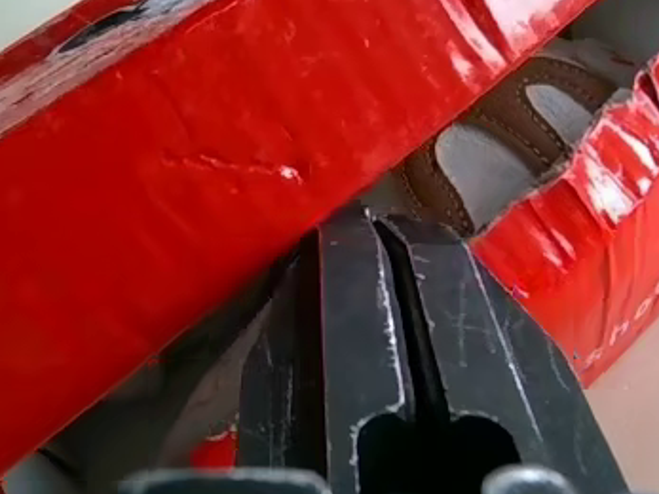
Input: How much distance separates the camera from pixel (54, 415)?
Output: I'd estimate 3 in.
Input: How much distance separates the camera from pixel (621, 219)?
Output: I'd estimate 5 in.
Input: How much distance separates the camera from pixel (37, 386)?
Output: I'd estimate 3 in.
